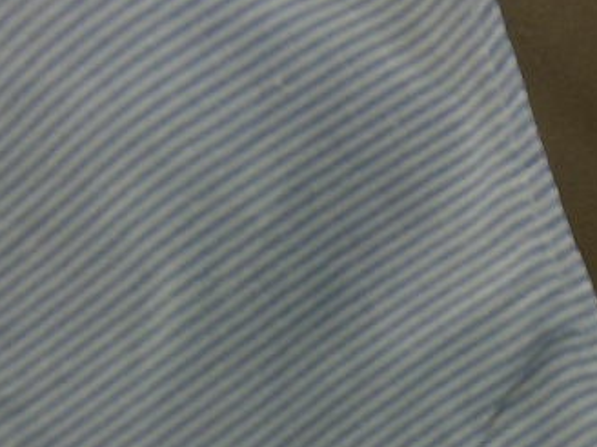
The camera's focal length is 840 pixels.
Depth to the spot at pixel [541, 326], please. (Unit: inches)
around 5.4 inches

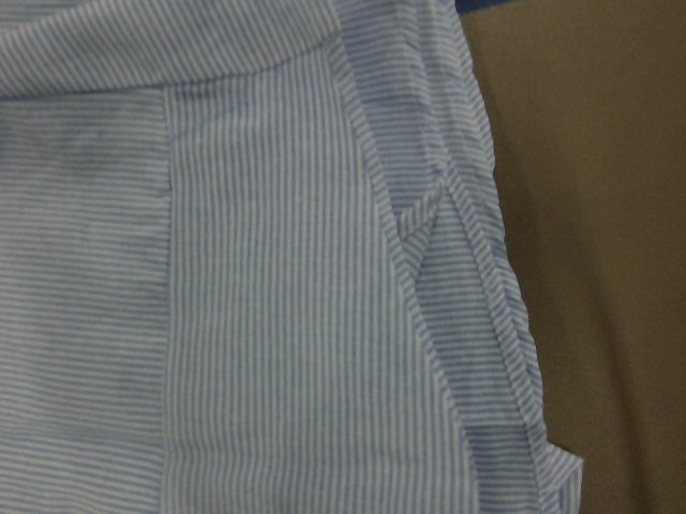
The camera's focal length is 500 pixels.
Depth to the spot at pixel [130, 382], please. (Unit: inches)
around 7.2 inches

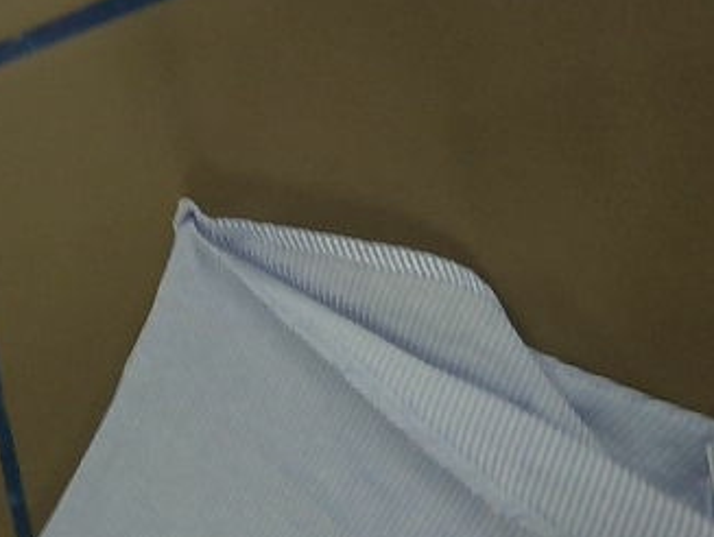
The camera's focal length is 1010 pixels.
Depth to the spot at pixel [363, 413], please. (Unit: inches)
around 14.0 inches

